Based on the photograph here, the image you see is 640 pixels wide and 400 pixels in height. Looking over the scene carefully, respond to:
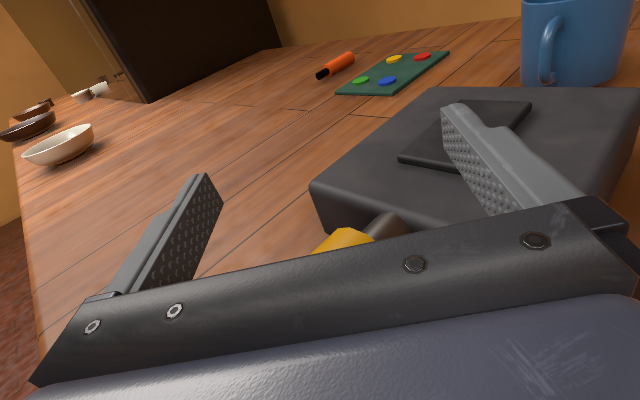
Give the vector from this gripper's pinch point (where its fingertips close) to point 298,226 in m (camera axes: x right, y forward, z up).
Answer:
(-0.022, 0.165, -0.045)

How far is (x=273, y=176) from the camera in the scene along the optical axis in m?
0.419

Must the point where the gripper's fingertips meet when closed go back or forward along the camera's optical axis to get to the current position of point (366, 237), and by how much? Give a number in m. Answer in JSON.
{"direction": "forward", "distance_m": 0.031}

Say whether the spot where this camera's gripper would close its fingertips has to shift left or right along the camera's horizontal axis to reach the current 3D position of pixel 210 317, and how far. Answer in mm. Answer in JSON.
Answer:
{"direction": "left", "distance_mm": 23}

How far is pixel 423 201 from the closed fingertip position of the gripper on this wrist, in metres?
0.088

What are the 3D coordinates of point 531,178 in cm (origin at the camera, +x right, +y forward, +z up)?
(5.6, 8.7, 0.6)

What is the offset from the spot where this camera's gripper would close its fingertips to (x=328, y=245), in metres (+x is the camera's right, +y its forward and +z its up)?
(0.004, 0.036, -0.045)

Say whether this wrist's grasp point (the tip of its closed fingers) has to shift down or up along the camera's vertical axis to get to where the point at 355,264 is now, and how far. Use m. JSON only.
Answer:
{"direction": "down", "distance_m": 0.032}

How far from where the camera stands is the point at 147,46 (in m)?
1.041

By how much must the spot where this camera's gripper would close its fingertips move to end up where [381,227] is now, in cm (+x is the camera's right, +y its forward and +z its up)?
(3.8, 5.1, -3.6)

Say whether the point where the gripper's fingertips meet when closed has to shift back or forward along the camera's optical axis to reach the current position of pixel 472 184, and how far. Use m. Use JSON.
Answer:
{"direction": "back", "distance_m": 0.036}

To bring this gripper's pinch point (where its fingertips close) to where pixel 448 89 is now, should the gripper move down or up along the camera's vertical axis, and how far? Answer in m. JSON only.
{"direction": "up", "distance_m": 0.095}

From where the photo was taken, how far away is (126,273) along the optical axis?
108 millimetres

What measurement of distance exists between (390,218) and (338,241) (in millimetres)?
42

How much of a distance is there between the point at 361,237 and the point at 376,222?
0.097ft

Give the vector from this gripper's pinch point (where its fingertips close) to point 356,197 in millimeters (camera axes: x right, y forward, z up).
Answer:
(26, 82, -17)

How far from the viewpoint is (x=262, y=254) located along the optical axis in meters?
0.302

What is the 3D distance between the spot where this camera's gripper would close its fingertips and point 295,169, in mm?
264

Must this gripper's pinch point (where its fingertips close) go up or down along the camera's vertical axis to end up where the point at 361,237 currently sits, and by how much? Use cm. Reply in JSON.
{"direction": "down", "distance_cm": 4.0}
